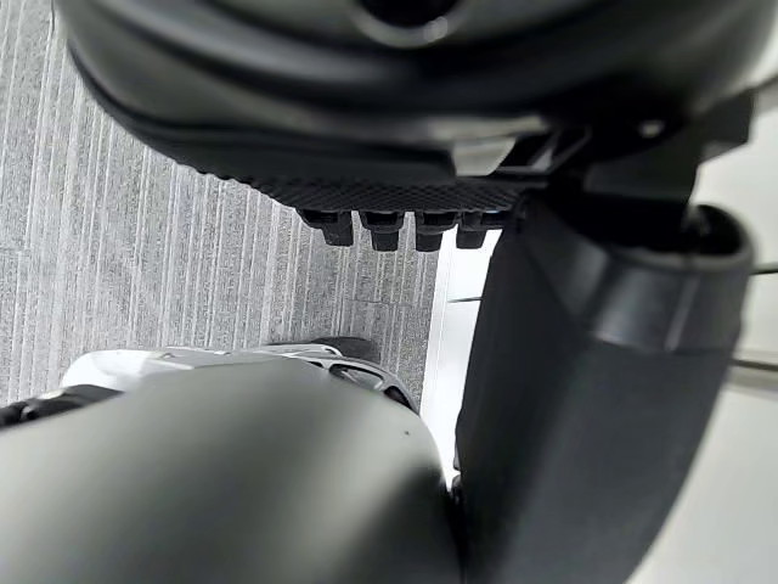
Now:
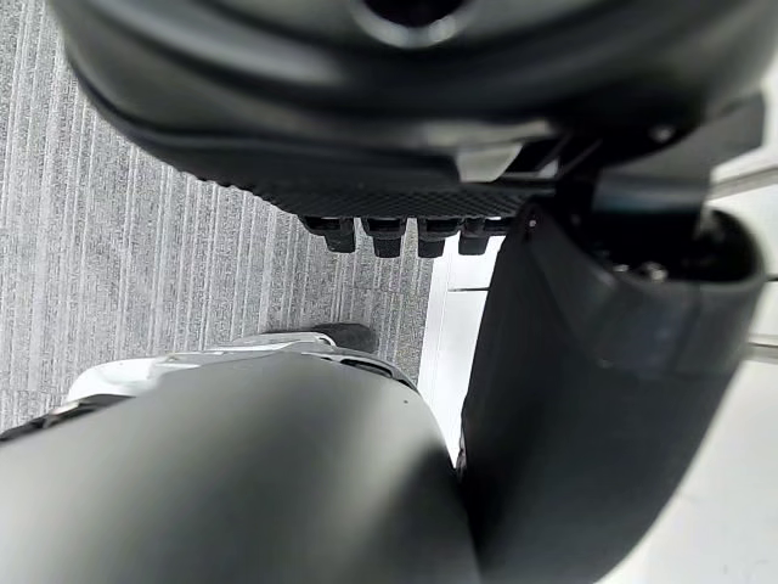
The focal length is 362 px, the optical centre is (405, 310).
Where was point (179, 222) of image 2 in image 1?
[185, 239]
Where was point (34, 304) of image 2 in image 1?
[53, 320]
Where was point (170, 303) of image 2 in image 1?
[177, 318]
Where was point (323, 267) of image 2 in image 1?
[324, 280]
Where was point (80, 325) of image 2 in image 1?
[94, 339]
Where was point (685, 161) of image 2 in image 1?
moved
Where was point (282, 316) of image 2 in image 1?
[283, 330]
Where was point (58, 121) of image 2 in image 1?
[78, 148]
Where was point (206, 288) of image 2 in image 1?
[210, 303]
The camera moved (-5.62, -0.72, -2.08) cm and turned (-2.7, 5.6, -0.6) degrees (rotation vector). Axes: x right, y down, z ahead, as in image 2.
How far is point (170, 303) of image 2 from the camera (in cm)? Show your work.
Match in image 1: (177, 318)
Lens distortion: small
With the camera's turn undone = (177, 318) rotated by (2.7, -5.6, 0.6) degrees = (124, 298)
Disparity in x = 124 − 170 = -46 px
Pixels from centre = 124 − 405 = -281 px
Depth = (focal length × move right − pixels from centre × move ahead) / disparity = (362 × (-5.62) − (-281) × (-2.08)) / (-46) = (-2034.44 − 584.48) / (-46) = -2618.92 / (-46) = 56.9 cm
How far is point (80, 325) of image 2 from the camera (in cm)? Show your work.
Match in image 1: (94, 339)
Lens distortion: small
With the camera's turn undone = (94, 339) rotated by (2.7, -5.6, 0.6) degrees = (27, 320)
Disparity in x = 27 − 80 = -53 px
Pixels from centre = 27 − 405 = -378 px
Depth = (focal length × move right − pixels from centre × move ahead) / disparity = (362 × (-5.62) − (-378) × (-2.08)) / (-53) = (-2034.44 − 786.24) / (-53) = -2820.68 / (-53) = 53.2 cm
